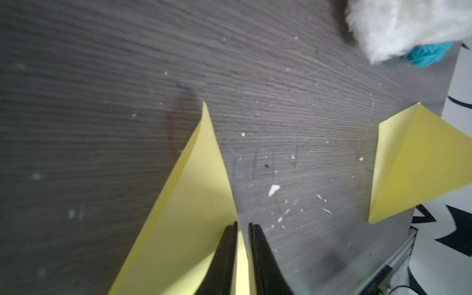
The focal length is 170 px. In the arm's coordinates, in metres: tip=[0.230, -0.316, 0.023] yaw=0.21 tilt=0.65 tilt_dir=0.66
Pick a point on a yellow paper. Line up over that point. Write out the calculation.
Yellow paper: pixel (423, 157)
Where the gripper would land: (230, 227)
Offset right in the image ≈ 0.276 m
Offset up in the image ≈ 0.006 m
Image right, in the arm's axes = (cos(yaw), sin(yaw)) = (cos(0.21), sin(0.21)) = (0.978, 0.208)
Image up, in the arm's axes = (-sin(yaw), cos(yaw)) = (-0.208, 0.978)
Move = offset right * image right + offset up * image up = 0.276 * (0.978, 0.208) + 0.006 * (-0.208, 0.978) = (0.269, 0.063) m
Goal = tip + move = (0.230, -0.316) + (0.269, 0.063) = (0.499, -0.253) m
Length of the move = sqrt(0.269^2 + 0.063^2) = 0.276 m
Lined up to begin with (within 0.02 m)? 0.276 >= 0.02, so no
